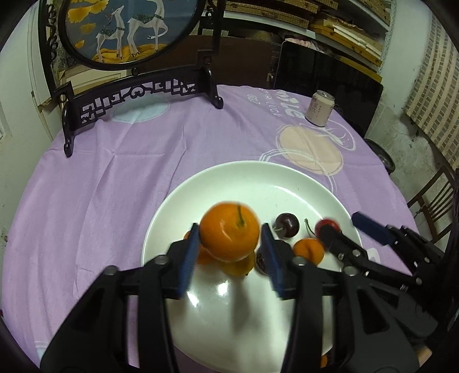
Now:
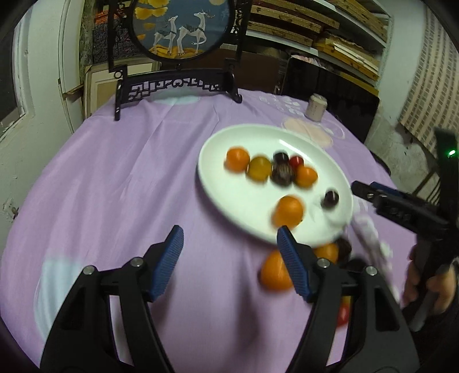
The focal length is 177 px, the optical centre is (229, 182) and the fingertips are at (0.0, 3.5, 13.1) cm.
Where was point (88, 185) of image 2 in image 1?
[43, 267]
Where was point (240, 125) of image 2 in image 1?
[215, 166]
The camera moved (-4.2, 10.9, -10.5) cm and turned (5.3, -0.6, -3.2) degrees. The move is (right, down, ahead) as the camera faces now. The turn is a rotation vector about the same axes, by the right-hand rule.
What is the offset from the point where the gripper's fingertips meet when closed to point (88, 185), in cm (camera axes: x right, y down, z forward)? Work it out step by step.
In image 1: (43, 267)
Lens distortion: too large to triangulate
Depth: about 20.9 cm
Right of the camera: about -21.8 cm
Down from the camera: about 0.5 cm
From the fingertips = (right, down, depth) - fingertips = (-21.8, 0.5, 20.9) - (0.0, 3.5, 13.1) = (-21.8, -3.0, 7.8) cm
If I closed now, would that point be between the fingertips? no
